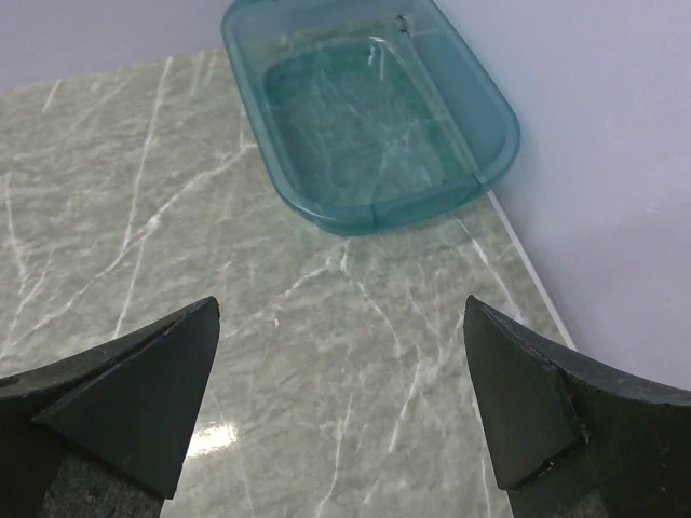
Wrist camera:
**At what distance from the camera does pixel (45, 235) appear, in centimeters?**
46.1

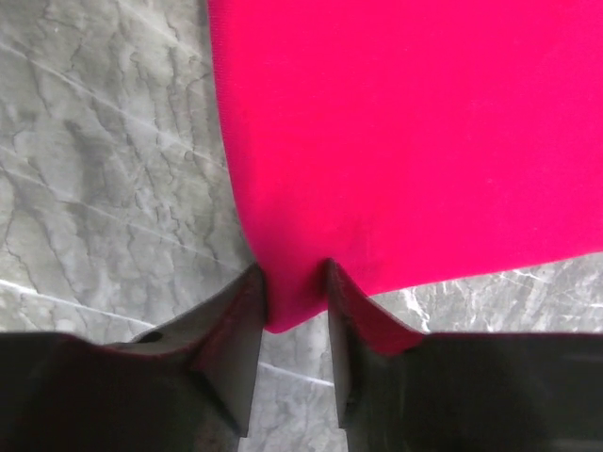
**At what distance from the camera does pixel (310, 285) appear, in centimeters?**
15.9

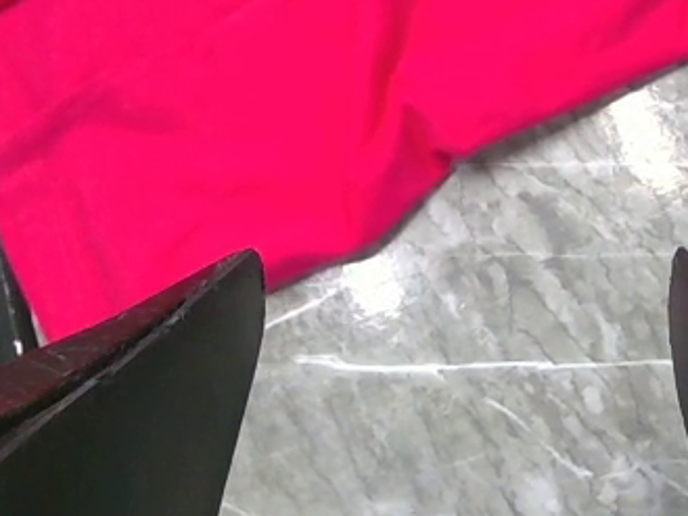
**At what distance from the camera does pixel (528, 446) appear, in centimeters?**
30.0

